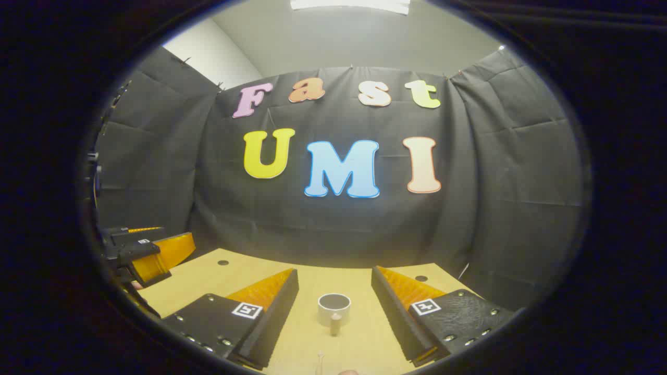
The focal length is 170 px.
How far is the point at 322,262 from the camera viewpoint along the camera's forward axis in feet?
2.436

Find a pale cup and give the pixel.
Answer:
[334, 308]

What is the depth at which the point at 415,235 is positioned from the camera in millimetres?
709

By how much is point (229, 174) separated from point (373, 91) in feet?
3.404

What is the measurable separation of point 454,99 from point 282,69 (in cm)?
192.1

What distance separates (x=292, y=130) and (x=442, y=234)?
1007 mm

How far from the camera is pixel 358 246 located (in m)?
0.736

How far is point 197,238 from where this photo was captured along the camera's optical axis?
82.3 cm

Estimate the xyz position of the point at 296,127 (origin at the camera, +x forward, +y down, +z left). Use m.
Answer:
(0.849, -0.402, 0.211)

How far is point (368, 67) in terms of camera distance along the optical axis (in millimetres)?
861

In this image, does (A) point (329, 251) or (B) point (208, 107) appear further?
(B) point (208, 107)

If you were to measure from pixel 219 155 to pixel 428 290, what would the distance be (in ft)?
3.840

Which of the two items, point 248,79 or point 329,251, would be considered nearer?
point 329,251

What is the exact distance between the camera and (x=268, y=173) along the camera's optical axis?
826 millimetres

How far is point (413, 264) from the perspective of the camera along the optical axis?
68.9cm

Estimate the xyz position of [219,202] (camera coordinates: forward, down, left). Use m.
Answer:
(0.836, 0.071, 0.690)

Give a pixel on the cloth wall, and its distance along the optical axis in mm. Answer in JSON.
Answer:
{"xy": [333, 228], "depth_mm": 763}

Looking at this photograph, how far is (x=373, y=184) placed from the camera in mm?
763

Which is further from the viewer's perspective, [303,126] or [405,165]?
[303,126]
